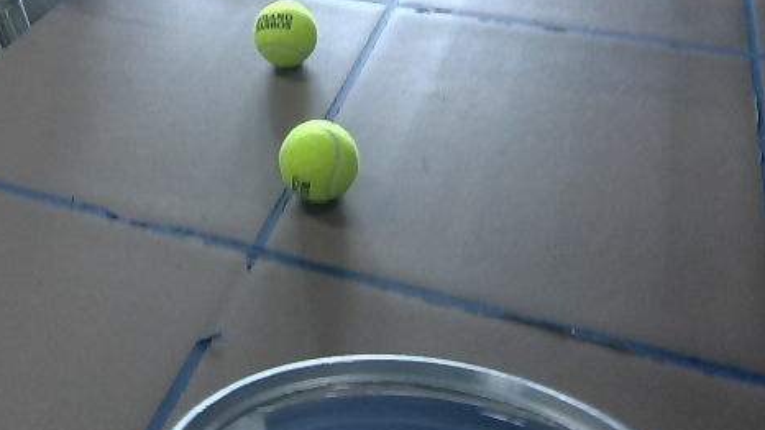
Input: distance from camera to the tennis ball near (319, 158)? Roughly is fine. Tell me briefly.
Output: About 63 cm from the camera.
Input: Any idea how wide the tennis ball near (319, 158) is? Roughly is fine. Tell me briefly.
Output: I'd put it at 7 cm.
